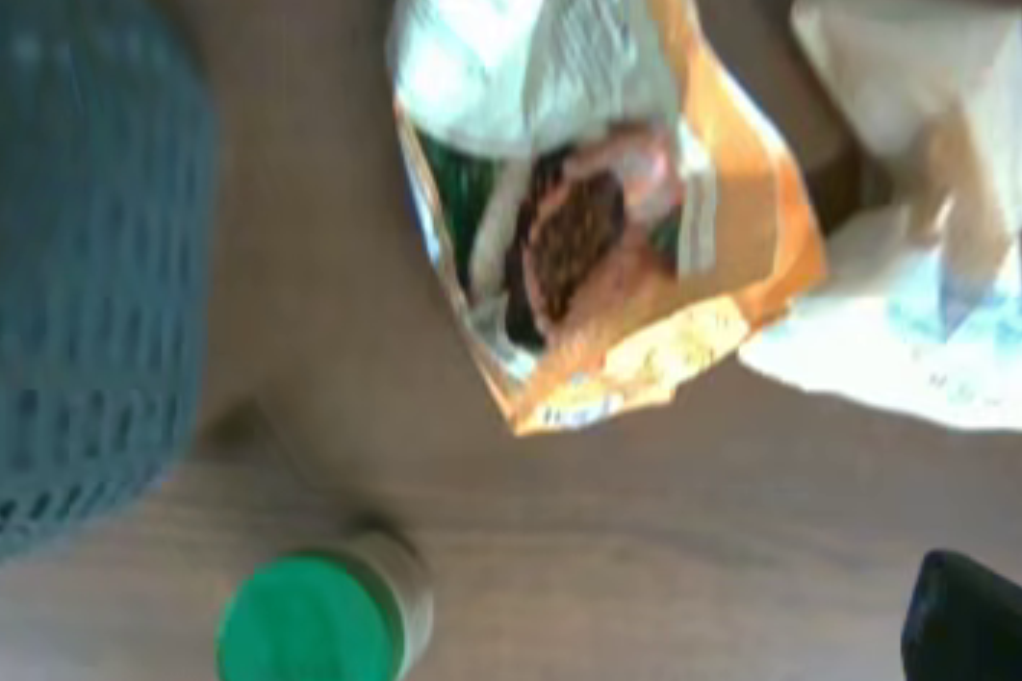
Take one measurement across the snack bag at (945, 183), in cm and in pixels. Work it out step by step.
Actual size ≈ 15.6 cm
Endpoints: (910, 415), (973, 4)
Size in pixels = √((973 - 910)² + (415 - 4)²) = 416 px
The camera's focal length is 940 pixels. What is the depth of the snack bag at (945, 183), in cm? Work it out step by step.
Depth = focal length · actual size / size in pixels = 940 · 15.6 / 416 = 35.2 cm
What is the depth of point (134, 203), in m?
0.34
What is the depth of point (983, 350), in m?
0.34
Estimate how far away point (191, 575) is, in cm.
43.1
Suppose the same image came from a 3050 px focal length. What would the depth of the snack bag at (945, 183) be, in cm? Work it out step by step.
Depth = focal length · actual size / size in pixels = 3050 · 15.6 / 416 = 114.4 cm
